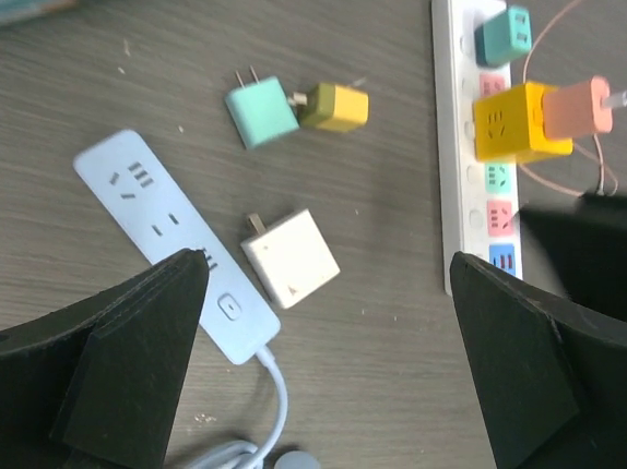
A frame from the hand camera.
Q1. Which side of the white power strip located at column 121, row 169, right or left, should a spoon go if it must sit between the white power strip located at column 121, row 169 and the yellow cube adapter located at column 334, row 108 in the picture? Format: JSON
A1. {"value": "right"}

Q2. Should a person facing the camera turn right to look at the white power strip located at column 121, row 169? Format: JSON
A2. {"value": "yes"}

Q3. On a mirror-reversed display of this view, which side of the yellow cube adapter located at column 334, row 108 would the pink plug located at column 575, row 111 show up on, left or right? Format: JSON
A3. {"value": "left"}

